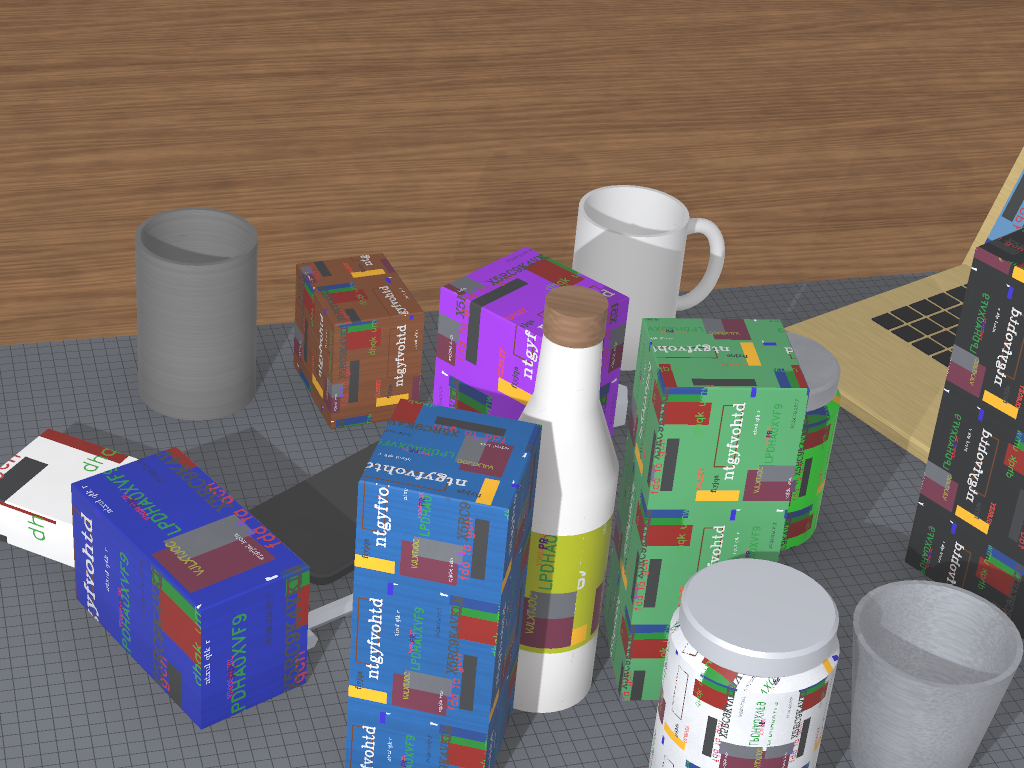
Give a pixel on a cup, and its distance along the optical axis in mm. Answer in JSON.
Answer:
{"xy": [932, 651], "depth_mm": 1069}

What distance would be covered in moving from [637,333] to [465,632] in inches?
17.08

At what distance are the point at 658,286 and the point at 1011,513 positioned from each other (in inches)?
11.92

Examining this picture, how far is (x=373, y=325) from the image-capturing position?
49.26 inches

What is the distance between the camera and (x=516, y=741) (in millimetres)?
1055

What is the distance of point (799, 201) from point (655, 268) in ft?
6.504

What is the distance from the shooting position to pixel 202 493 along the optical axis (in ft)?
3.552

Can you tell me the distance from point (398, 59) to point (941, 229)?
100.6 cm

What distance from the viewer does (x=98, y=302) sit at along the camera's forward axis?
283.9 centimetres

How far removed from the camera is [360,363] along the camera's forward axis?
126.2cm

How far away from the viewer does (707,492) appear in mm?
1019

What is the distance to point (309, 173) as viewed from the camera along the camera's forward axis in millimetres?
3215

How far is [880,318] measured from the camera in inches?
56.16

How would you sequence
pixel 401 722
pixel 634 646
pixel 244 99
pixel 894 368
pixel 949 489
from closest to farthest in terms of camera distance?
1. pixel 401 722
2. pixel 634 646
3. pixel 949 489
4. pixel 894 368
5. pixel 244 99

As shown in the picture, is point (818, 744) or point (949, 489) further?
point (949, 489)

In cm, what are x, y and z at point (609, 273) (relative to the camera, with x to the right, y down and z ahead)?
(6.3, -7.1, 133.1)

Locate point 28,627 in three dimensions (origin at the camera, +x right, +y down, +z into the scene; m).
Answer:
(-0.258, 0.130, 1.101)

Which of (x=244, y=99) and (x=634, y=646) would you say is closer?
(x=634, y=646)
